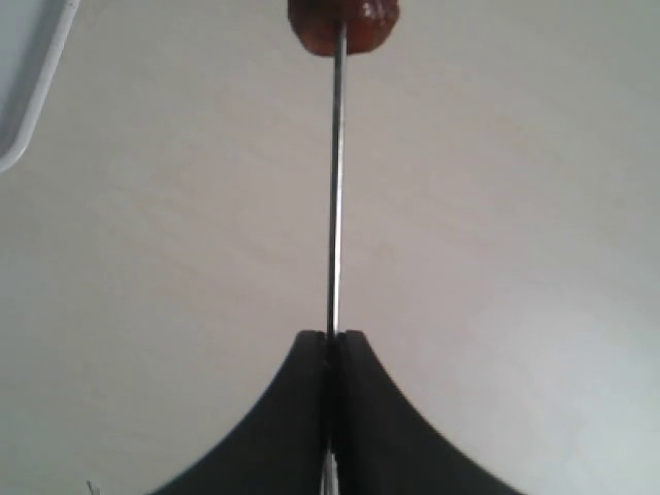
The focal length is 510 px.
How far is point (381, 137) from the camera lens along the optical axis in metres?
0.36

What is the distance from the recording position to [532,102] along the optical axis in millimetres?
397

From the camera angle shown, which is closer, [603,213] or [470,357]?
[470,357]

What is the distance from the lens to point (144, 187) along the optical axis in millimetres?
309

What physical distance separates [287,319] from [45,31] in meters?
0.22

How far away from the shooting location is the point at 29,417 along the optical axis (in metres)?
0.28

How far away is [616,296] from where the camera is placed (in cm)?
40.5

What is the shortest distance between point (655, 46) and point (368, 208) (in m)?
0.30

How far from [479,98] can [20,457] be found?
1.224ft

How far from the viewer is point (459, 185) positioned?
1.221 feet

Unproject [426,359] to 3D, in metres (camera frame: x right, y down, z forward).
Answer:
(0.068, 0.091, 0.353)

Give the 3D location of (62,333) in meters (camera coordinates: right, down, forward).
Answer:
(-0.150, 0.060, 0.290)

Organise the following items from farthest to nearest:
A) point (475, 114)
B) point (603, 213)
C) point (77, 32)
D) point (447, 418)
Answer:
point (603, 213), point (475, 114), point (447, 418), point (77, 32)

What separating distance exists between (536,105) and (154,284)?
31.0cm

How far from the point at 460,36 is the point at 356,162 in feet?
0.43

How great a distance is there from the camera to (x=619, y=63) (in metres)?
0.43

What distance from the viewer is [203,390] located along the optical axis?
1.014 ft

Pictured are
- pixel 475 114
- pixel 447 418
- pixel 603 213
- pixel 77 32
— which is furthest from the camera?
pixel 603 213

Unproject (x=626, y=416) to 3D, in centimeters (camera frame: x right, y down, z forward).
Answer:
(23.2, 14.6, 39.9)

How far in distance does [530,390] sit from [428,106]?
0.723 ft

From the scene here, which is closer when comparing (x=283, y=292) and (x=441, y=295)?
(x=283, y=292)

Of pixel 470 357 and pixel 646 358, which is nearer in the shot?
pixel 470 357

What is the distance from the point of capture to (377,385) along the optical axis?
90 millimetres
